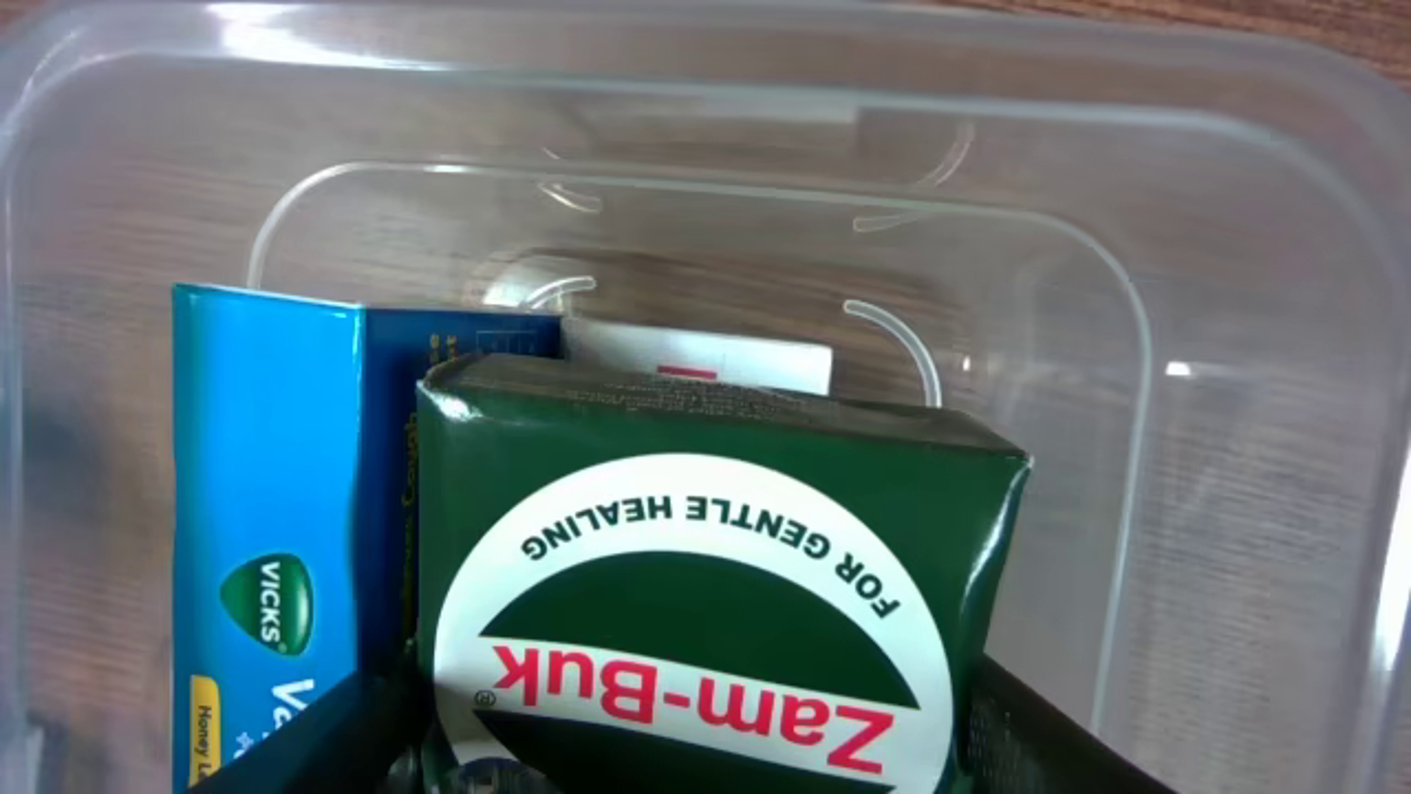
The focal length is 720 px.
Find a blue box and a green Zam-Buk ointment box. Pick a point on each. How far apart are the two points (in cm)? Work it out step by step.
Blue box: pixel (296, 367), depth ~ 7.6 cm
Green Zam-Buk ointment box: pixel (713, 550), depth ~ 7.1 cm
Difference in the image plane ~ 4.8 cm
Depth difference = 7.6 - 7.1 = 0.5 cm
Distance = sqrt(difference in the image plane**2 + depth difference**2) = sqrt(4.8**2 + 0.5**2) = 4.8 cm
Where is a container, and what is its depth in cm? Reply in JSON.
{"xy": [1061, 210], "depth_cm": 15.0}
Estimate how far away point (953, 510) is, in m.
0.069
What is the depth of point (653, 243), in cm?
16.0
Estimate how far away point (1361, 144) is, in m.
0.144
